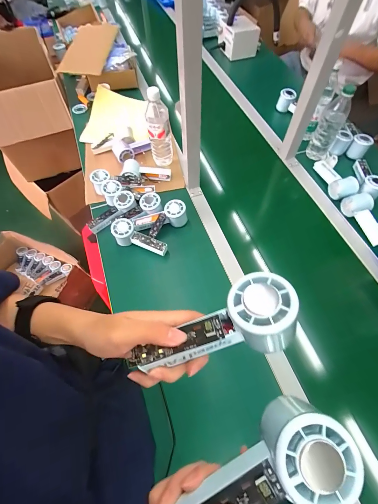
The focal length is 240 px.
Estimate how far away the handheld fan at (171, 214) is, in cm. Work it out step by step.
Edges: (133, 220), (186, 212)
Actual size ≈ 14.8 cm
Apparent size = sqrt((186 - 133)^2 + (220 - 212)^2) = 54 px
Depth = focal length * actual size / apparent size = 240 * 14.8 / 54 = 65.8 cm
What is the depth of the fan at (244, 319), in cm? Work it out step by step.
Edges: (131, 351), (297, 324)
Actual size ≈ 15.7 cm
Apparent size = sqrt((297 - 131)^2 + (351 - 324)^2) = 168 px
Depth = focal length * actual size / apparent size = 240 * 15.7 / 168 = 22.4 cm
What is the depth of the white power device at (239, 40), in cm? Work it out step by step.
Edges: (239, 15), (239, 60)
Actual size ≈ 20.6 cm
Apparent size = 60 - 15 = 45 px
Depth = focal length * actual size / apparent size = 240 * 20.6 / 45 = 109.9 cm
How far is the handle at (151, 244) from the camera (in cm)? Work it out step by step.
Edges: (131, 236), (167, 251)
Actual size ≈ 10.3 cm
Apparent size = sqrt((167 - 131)^2 + (251 - 236)^2) = 39 px
Depth = focal length * actual size / apparent size = 240 * 10.3 / 39 = 63.4 cm
